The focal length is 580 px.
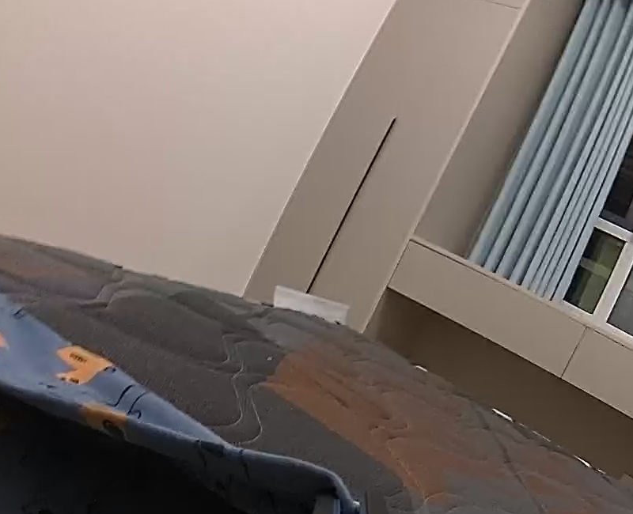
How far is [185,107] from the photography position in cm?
185.2

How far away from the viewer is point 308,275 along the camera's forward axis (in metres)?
2.247

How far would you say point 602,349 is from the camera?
167.2cm

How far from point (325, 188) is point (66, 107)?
1079 millimetres

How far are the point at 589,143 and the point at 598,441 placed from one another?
1.241 meters

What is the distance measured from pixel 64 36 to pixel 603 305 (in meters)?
2.268

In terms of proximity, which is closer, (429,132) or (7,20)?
(7,20)

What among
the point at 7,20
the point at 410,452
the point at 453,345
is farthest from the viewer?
the point at 453,345

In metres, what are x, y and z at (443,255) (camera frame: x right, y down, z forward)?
(0.437, -0.012, 2.005)

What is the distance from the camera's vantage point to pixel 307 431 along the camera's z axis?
21.08 inches

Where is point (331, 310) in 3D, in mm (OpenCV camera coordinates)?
(39, 142, 1560)

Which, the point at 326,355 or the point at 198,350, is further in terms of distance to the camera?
the point at 326,355

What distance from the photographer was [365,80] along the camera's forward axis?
92.51 inches

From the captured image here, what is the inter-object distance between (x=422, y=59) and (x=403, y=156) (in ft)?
1.427

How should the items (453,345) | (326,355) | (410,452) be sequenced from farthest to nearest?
(453,345), (326,355), (410,452)

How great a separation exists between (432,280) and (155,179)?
3.260ft

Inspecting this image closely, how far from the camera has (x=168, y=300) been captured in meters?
0.824

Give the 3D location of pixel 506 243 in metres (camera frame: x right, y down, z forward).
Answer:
(0.784, -0.070, 2.364)

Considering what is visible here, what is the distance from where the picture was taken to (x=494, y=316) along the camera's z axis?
1873mm

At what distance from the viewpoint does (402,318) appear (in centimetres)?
225.3

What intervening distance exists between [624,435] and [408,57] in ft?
5.561

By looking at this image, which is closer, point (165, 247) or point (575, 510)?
point (575, 510)

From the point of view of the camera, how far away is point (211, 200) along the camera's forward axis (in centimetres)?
208.6
